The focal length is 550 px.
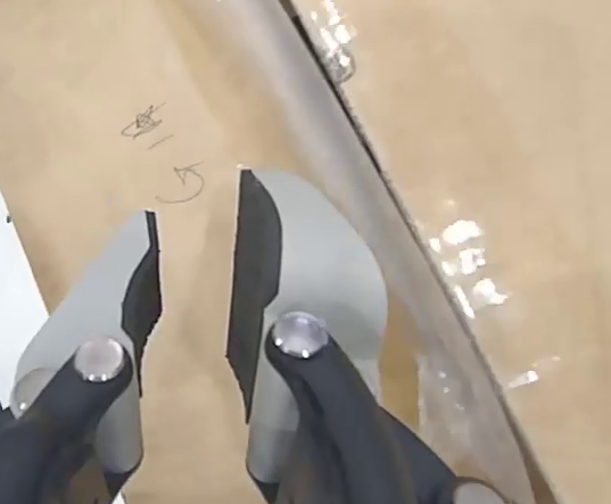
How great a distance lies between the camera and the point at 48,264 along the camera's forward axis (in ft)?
0.598

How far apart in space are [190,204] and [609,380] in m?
0.120

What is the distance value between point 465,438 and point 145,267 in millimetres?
116

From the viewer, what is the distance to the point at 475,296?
14.8 centimetres

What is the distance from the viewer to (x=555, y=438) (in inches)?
5.81

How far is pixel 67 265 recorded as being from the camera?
0.181 meters

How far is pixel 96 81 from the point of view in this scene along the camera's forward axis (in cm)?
17.2

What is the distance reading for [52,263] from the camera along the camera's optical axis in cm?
18.2

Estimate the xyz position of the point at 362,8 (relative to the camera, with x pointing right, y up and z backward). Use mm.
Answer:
(15, 65, -147)

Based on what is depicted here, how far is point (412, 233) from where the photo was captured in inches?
6.00

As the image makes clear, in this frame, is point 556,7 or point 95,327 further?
point 556,7

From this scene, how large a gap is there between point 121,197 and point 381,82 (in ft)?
0.297

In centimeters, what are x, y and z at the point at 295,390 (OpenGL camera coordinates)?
(-0.2, -2.1, -8.3)

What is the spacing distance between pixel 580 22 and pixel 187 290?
0.436 ft

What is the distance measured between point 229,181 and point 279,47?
0.143 ft

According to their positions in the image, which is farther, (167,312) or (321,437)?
(167,312)

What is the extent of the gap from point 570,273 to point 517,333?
0.78 inches

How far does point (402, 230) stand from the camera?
156 millimetres

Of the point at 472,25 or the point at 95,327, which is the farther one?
the point at 472,25

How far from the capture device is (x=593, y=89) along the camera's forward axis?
143 millimetres

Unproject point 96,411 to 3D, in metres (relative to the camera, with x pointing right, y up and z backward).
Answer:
(-0.030, -0.023, -0.076)
